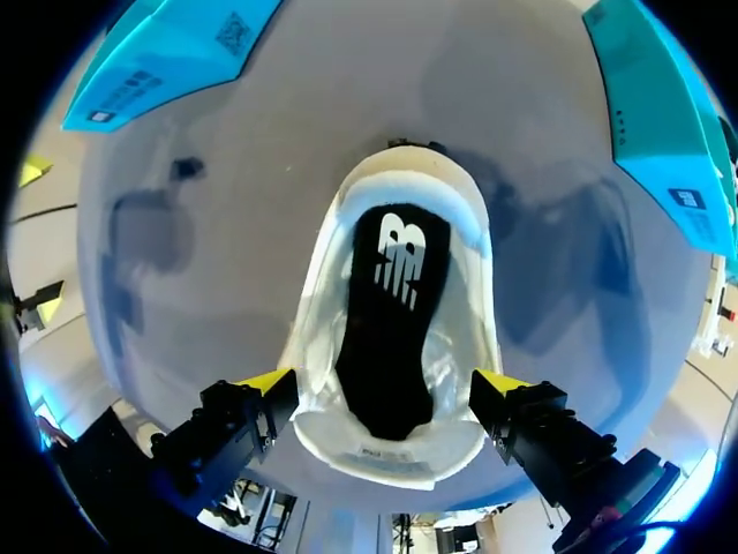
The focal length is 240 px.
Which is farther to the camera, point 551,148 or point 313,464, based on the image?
point 313,464

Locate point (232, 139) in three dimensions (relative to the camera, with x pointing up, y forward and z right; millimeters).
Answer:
(135, 164, -142)

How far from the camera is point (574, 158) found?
0.157 meters

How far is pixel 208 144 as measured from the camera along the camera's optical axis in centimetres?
16.4

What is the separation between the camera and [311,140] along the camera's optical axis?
0.544 feet

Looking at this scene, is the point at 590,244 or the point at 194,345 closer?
the point at 590,244

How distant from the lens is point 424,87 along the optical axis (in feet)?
0.493

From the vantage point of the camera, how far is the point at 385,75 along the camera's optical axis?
0.148 metres

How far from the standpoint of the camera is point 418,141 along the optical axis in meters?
0.165

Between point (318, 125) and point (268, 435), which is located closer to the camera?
point (268, 435)

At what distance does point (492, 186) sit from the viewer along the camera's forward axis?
0.563 ft

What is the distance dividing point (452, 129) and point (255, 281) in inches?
8.38

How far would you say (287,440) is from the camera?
0.845 feet

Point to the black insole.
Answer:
(392, 313)

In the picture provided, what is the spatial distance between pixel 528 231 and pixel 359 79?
195mm

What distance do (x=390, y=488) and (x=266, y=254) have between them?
379 millimetres

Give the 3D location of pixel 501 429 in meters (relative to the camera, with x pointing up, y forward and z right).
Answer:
(-0.054, 0.071, 0.043)

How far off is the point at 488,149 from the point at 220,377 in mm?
372
